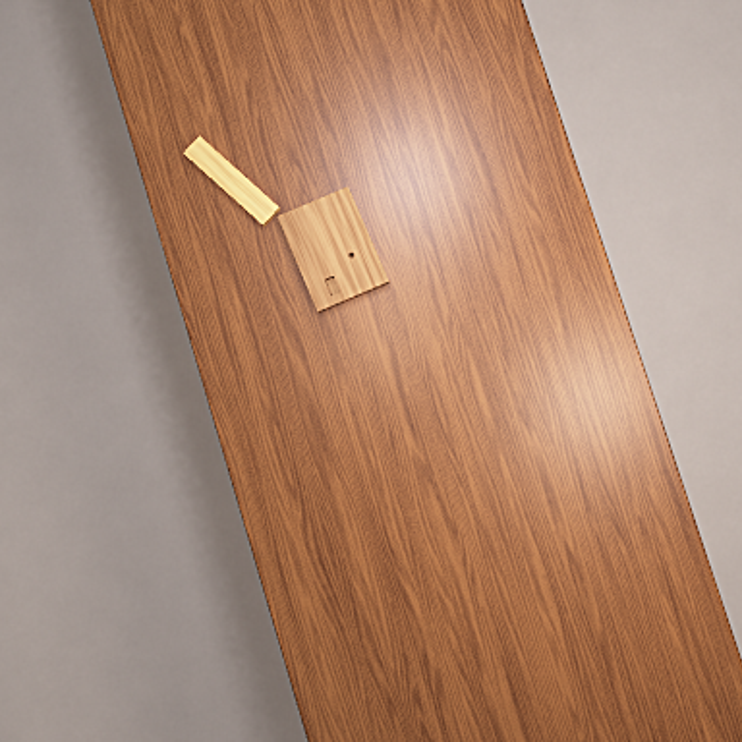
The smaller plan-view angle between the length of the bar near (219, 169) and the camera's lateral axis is 43°.
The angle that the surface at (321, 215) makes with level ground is 0°.
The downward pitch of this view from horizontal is 83°.
